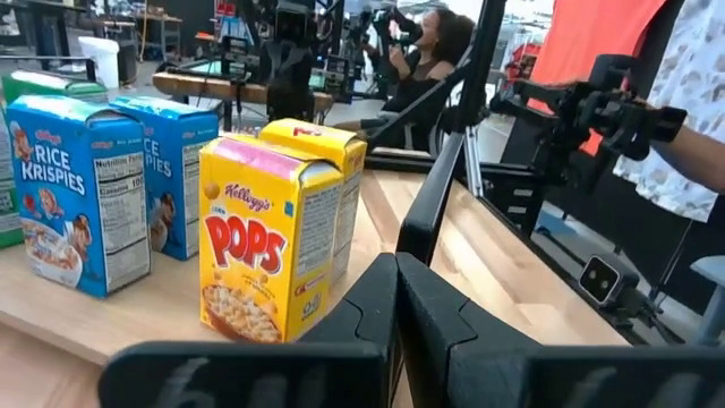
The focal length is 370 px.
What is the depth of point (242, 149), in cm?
20.2
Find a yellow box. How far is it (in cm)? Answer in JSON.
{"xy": [270, 187], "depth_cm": 19.1}
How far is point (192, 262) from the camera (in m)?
0.312
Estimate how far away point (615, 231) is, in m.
2.671
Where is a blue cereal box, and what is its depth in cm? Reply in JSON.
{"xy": [76, 139], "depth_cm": 22.1}
